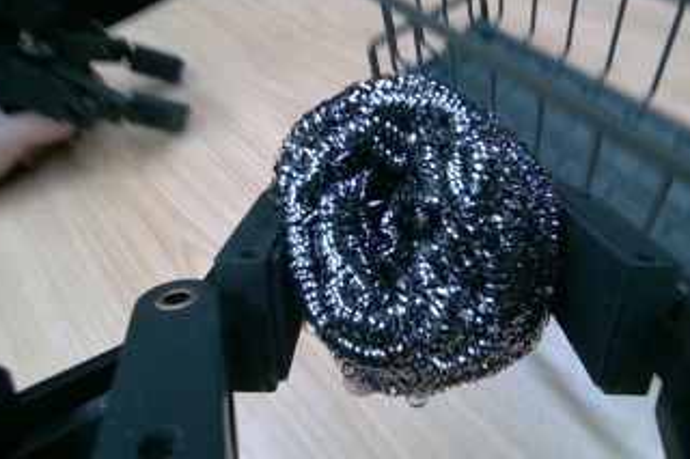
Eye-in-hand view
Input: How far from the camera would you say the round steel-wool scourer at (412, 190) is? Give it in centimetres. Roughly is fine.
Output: 8
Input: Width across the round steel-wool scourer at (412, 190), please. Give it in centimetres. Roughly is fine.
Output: 5
